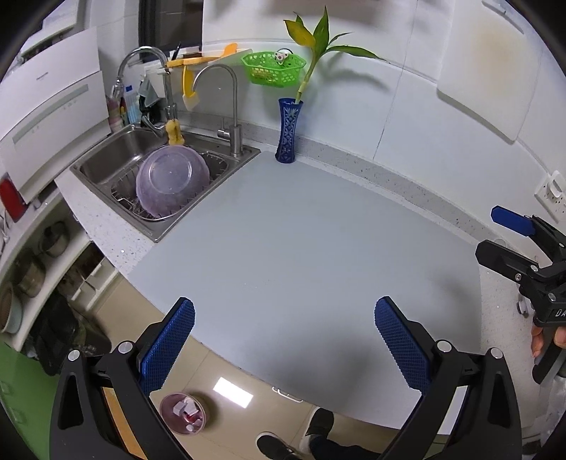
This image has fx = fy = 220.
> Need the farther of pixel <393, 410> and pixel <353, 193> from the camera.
pixel <353, 193>
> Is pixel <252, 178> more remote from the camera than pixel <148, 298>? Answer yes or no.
yes
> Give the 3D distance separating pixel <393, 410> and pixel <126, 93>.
137.2 cm
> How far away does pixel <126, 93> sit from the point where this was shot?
63.3 cm
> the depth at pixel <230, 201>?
46.1 cm
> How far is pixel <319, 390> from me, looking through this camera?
25.0 cm
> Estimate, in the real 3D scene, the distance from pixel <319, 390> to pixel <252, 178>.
46.7 cm
